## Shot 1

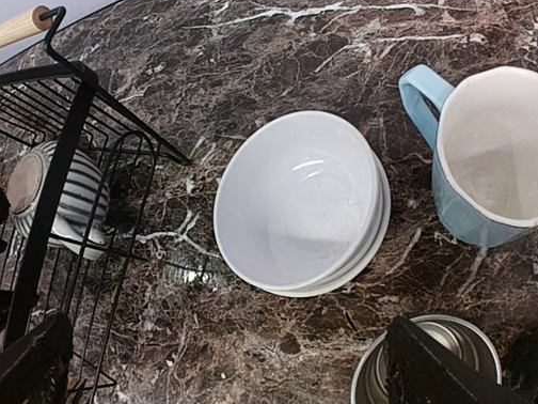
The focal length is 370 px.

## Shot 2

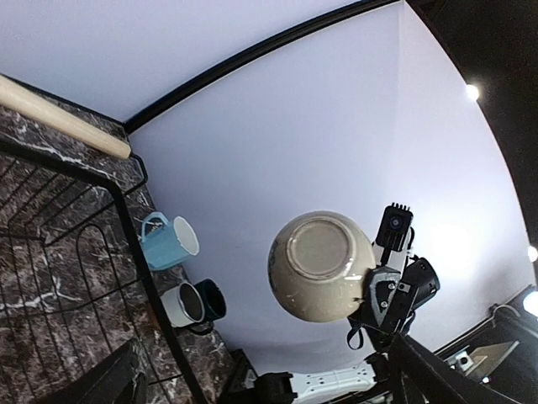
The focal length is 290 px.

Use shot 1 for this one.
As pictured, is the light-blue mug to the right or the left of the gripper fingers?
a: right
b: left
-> a
